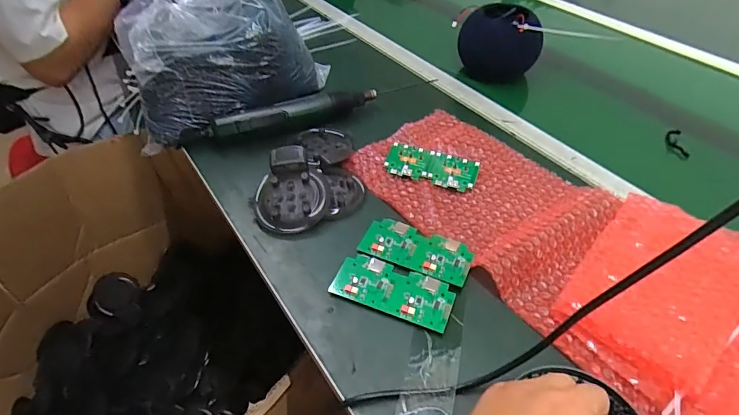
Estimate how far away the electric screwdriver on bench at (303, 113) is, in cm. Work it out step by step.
Edges: (210, 129), (377, 92)
Real span ≈ 24.1 cm
Span in the image = √((377 − 210)² + (129 − 92)²) = 171 px
Focal length ≈ 430 px
Depth = focal length × real span / span in the image = 430 × 24.1 / 171 = 60.6 cm
